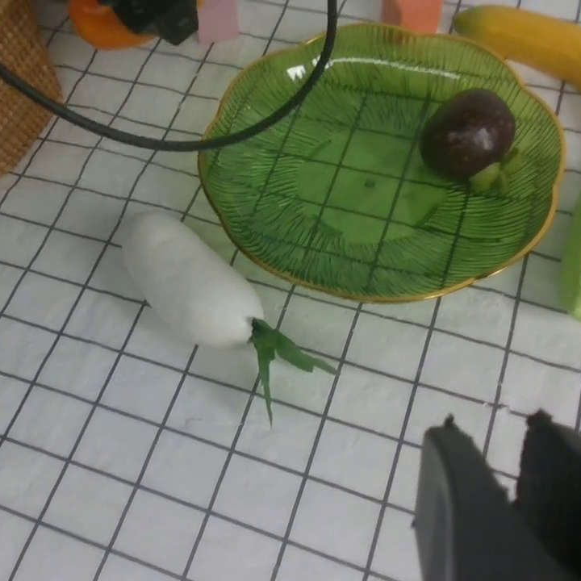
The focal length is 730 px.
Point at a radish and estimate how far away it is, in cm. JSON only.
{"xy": [193, 279], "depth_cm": 45.9}
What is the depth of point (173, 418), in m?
0.47
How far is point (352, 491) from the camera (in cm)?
43.2
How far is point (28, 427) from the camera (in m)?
0.47
